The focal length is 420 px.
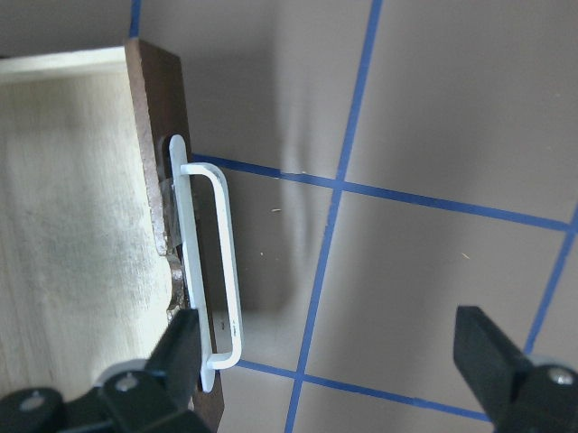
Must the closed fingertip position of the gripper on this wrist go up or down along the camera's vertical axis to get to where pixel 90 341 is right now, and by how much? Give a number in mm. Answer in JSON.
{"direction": "down", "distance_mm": 76}

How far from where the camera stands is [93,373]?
38.8cm

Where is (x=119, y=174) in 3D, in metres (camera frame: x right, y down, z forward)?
(-0.144, -0.033, 0.344)

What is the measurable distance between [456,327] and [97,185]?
305 mm

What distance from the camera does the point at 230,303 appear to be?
0.323m

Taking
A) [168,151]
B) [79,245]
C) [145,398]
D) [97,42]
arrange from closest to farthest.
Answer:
[145,398]
[168,151]
[79,245]
[97,42]

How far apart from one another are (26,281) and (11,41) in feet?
0.867

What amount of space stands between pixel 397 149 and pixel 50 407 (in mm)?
382

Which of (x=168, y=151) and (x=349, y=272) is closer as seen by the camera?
(x=168, y=151)

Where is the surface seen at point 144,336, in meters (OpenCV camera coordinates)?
(-0.135, 0.109, 0.376)

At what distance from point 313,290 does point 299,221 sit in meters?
0.081

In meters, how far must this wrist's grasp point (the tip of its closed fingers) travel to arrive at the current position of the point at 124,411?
0.086

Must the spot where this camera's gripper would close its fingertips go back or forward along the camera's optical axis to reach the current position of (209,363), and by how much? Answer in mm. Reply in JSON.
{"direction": "forward", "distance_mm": 176}

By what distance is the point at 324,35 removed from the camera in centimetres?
40.6

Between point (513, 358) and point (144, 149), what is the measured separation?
23.7 cm

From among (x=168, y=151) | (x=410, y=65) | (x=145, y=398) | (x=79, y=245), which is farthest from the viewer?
(x=410, y=65)

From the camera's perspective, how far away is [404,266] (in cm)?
45.2

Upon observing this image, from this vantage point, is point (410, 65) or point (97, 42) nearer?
point (410, 65)

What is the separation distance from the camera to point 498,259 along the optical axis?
43.6 cm

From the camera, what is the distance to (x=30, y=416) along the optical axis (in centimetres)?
8.7

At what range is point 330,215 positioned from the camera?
449 mm

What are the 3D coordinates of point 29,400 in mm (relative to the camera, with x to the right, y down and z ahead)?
(-57, 40, 90)

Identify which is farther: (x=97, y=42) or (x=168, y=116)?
(x=97, y=42)

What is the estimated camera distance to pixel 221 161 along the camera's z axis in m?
0.450

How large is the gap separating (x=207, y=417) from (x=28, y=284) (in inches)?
7.69

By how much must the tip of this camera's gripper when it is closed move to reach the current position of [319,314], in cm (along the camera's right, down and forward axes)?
(1.5, 7.4, 32.0)

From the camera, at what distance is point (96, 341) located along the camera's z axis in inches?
14.97
